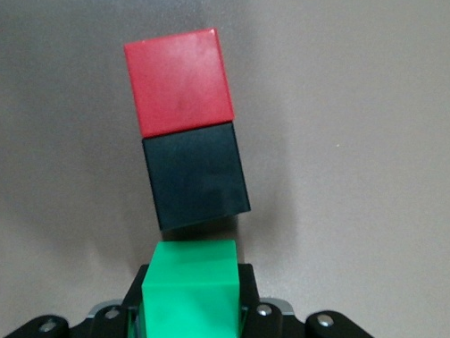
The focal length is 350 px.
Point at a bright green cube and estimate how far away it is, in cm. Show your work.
Location: (190, 288)
Endpoints: (144, 302), (238, 302)
Apparent size = 238 - 144 = 94 px
Physical size: about 3.3 cm
Depth = focal length * physical size / apparent size = 350 * 3.3 / 94 = 12.3 cm
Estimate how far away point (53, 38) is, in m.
0.156
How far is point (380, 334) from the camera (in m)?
0.170
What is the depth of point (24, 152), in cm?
15.6
